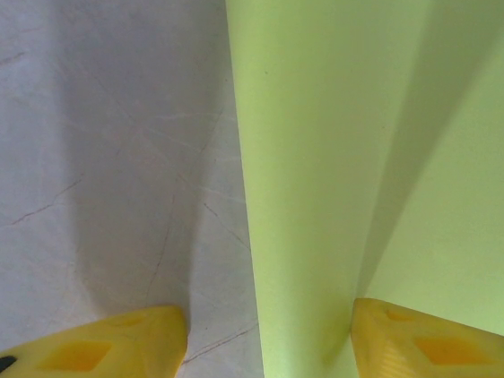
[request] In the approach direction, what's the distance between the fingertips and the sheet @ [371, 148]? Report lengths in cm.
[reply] 1.5 cm
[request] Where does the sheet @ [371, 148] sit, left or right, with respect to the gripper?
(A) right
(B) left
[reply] A
